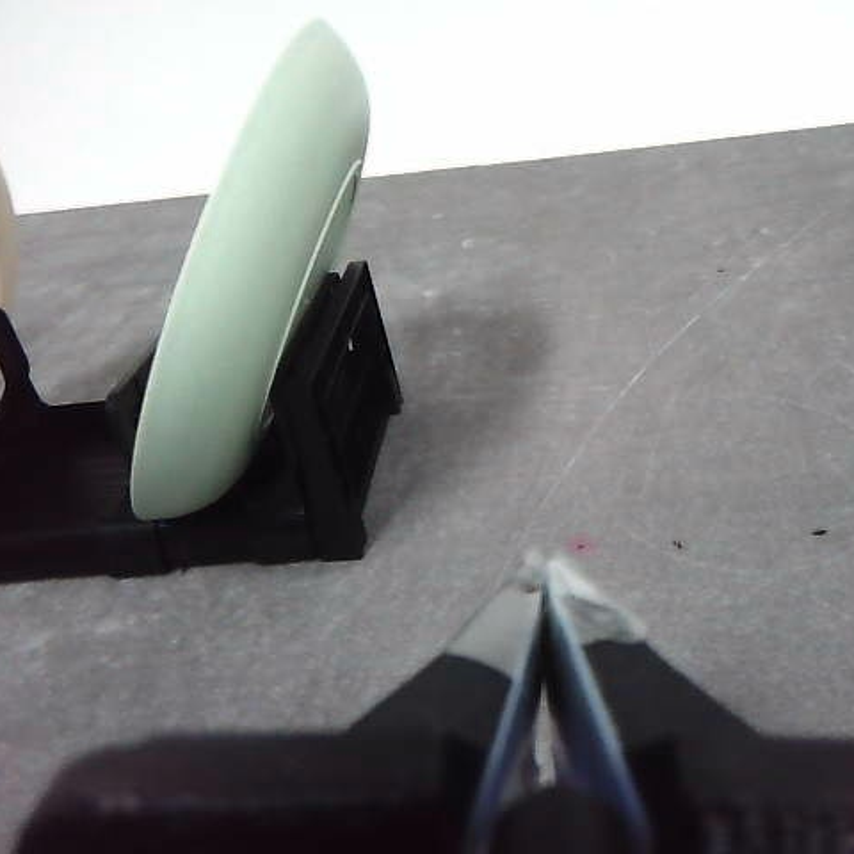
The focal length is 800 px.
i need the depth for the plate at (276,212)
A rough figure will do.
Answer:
Approximately 234 mm.
